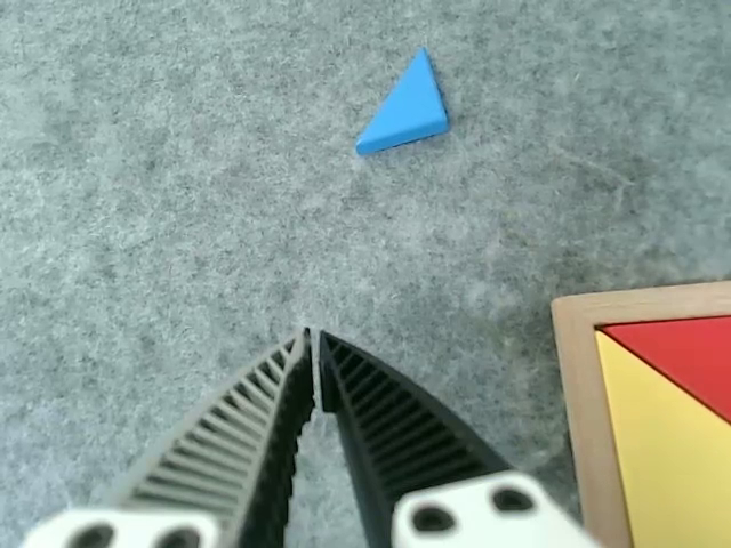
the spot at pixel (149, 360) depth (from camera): 182mm.
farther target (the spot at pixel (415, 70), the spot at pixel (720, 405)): The spot at pixel (415, 70).
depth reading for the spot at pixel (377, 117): 184mm.
